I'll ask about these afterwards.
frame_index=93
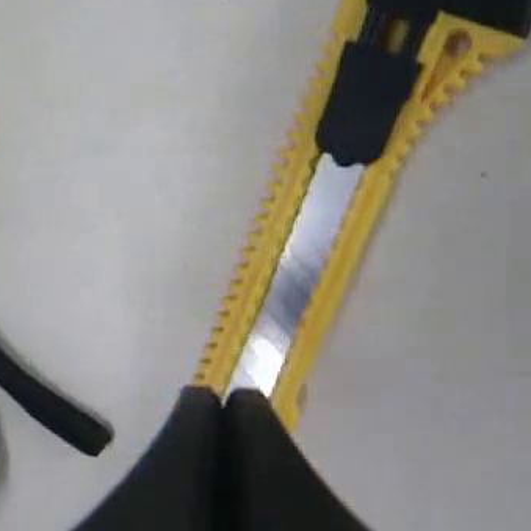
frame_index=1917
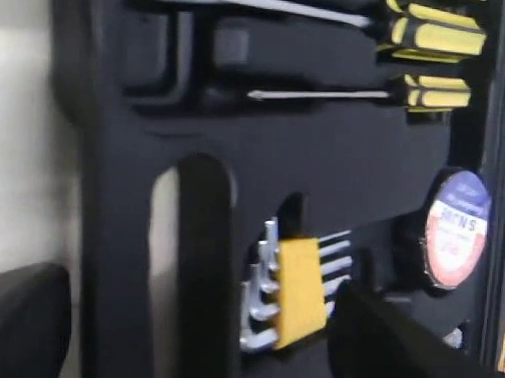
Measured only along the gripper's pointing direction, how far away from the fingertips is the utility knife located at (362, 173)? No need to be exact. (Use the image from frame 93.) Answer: 0.06 metres
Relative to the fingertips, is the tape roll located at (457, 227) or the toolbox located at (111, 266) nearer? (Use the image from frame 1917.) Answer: the toolbox
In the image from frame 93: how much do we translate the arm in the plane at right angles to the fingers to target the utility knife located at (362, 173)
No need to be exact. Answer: right: 0.03 metres and up: 0.03 metres
